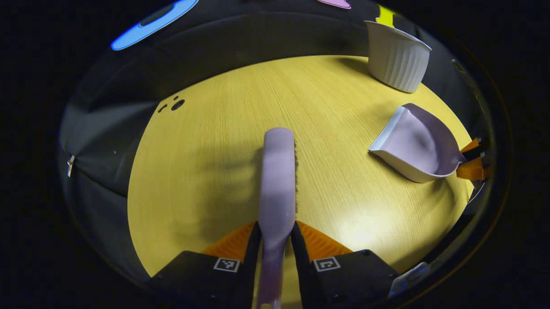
How far is the surface at (227, 135) from where the picture was taken?
The scene depth at the surface at (227, 135) is 10.1 inches.
How far is the surface at (209, 236) from where the picture was taken?
The scene depth at the surface at (209, 236) is 6.3 inches.
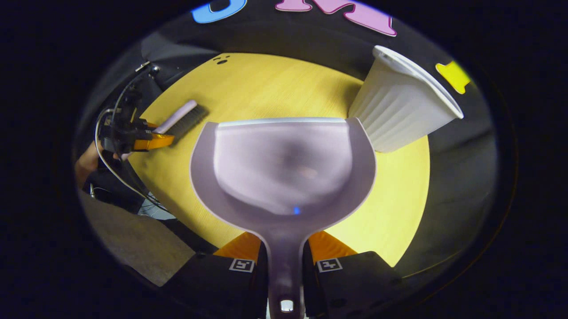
How far is the surface at (316, 93) from where the picture was taken?
The scene depth at the surface at (316, 93) is 10.8 inches.
How far is the surface at (234, 157) from where the picture was taken?
The scene depth at the surface at (234, 157) is 6.3 inches.
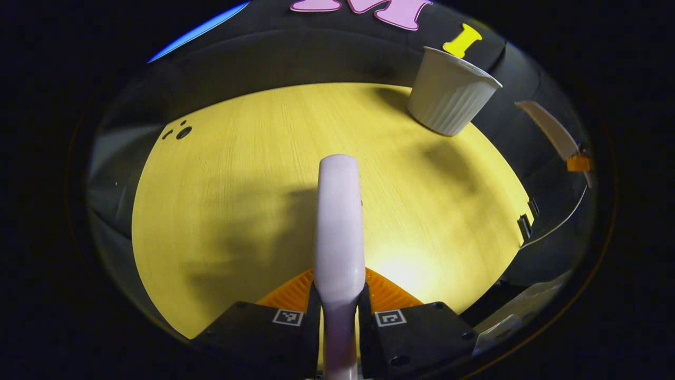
How far is the surface at (389, 78) from where the picture was taken?
The scene depth at the surface at (389, 78) is 16.4 inches.
How far is the surface at (419, 232) from where the picture was taken?
The scene depth at the surface at (419, 232) is 8.8 inches.
